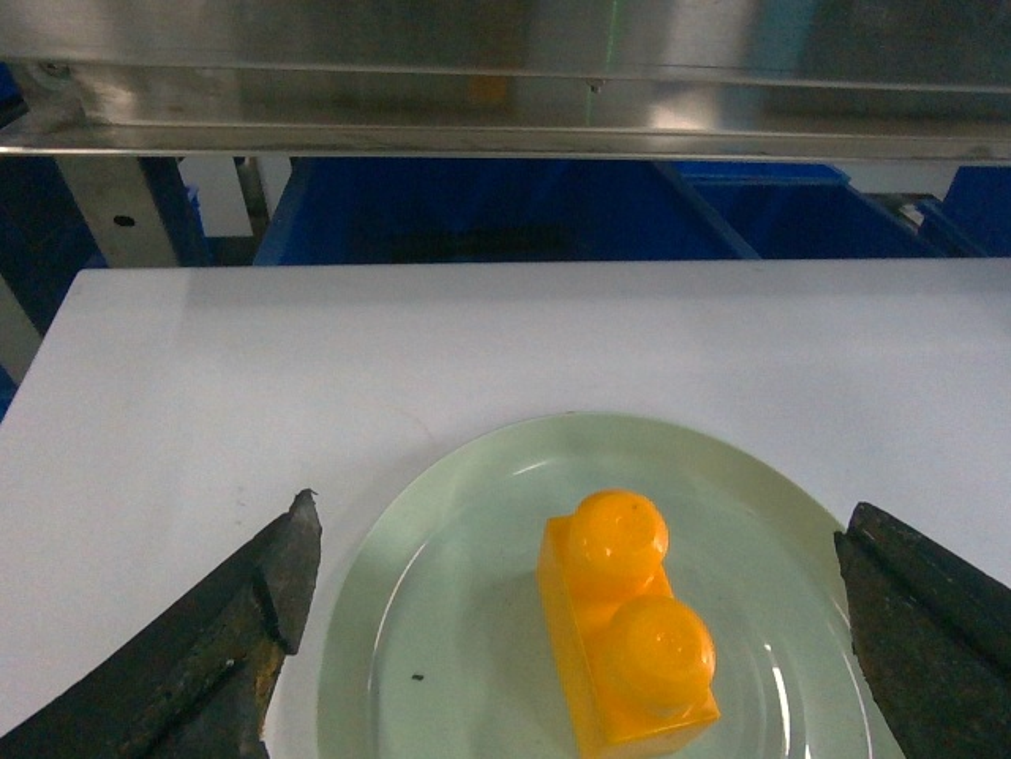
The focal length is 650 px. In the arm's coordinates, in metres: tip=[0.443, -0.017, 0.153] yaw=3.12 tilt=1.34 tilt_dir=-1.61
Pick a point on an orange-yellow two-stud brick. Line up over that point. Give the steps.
Orange-yellow two-stud brick: at (624, 620)
Spot straight below the gripper: below the image
Offset right in the image ≈ 0.019 m
Offset up in the image ≈ 0.018 m
Image right, in the arm's axes = (cos(yaw), sin(yaw)) = (cos(3.12), sin(3.12)) = (-1.000, 0.022)
Image up, in the arm's axes = (-sin(yaw), cos(yaw)) = (-0.022, -1.000)
Move = offset right × image right + offset up × image up = 0.019 × (-1.000, 0.022) + 0.018 × (-0.022, -1.000) = (-0.019, -0.018) m
New position = tip + move = (0.443, -0.017) + (-0.019, -0.018) = (0.424, -0.035) m
Length of the move = √((-0.019)² + (-0.018)²) = 0.026 m
Lined up to begin with (within 0.02 m)? 0.026 ≥ 0.02, so no
